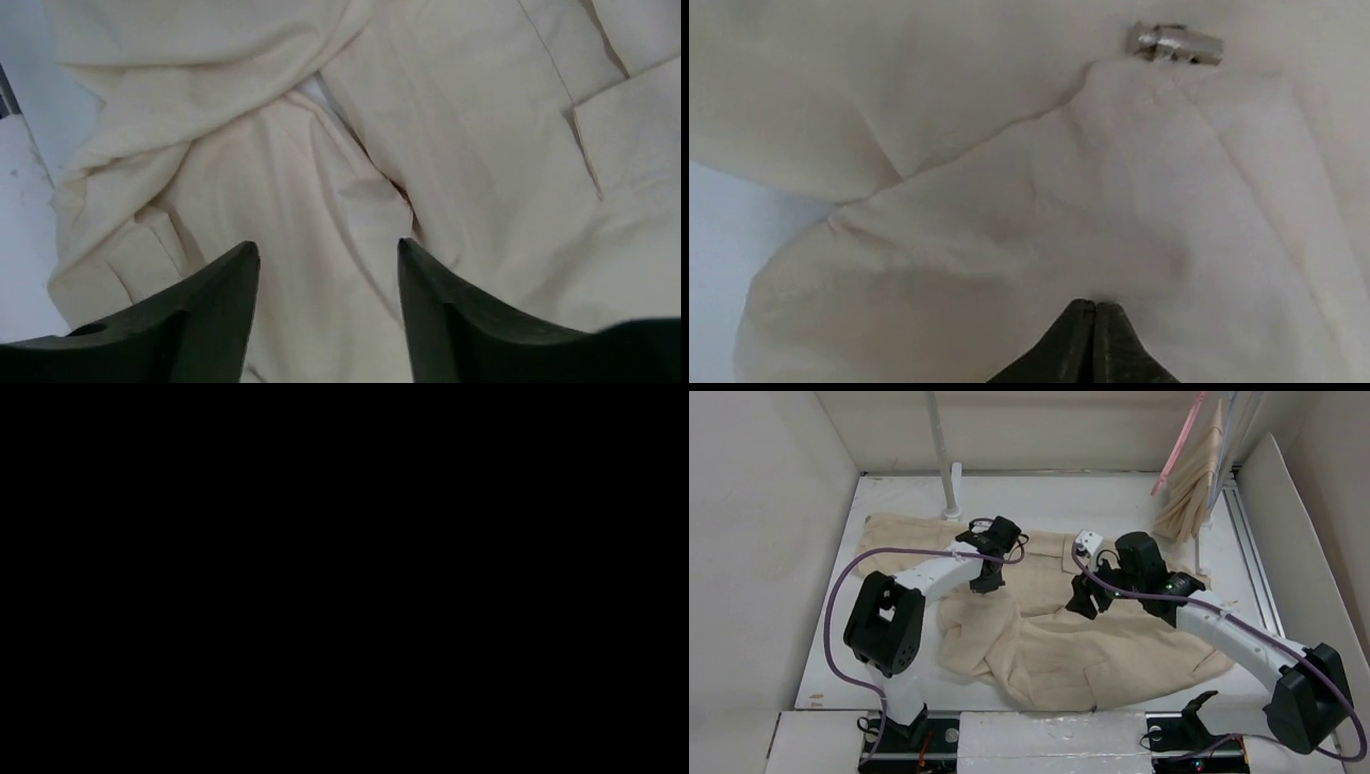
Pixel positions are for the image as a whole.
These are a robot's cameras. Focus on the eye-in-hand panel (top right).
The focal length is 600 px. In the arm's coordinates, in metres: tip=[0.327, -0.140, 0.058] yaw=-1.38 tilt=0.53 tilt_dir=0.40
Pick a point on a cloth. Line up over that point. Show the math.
Cloth: at (1312, 178)
Going straight down, the gripper lands at: (1100, 291)
Error right in the picture ≈ 0.054 m
Error up in the picture ≈ 0.028 m
Picture right, in the arm's axes = (cos(yaw), sin(yaw)) = (cos(-1.38), sin(-1.38)) = (0.190, -0.982)
Picture up, in the arm's axes = (-sin(yaw), cos(yaw)) = (0.982, 0.190)
Move = error right × picture right + error up × picture up = 0.054 × (0.190, -0.982) + 0.028 × (0.982, 0.190) = (0.038, -0.048) m
Goal = tip + move = (0.327, -0.140) + (0.038, -0.048) = (0.365, -0.188) m
Length of the move = √(0.038² + (-0.048)²) = 0.061 m
Lined up before moving (within 0.02 m)? 0.061 ≥ 0.02, so no
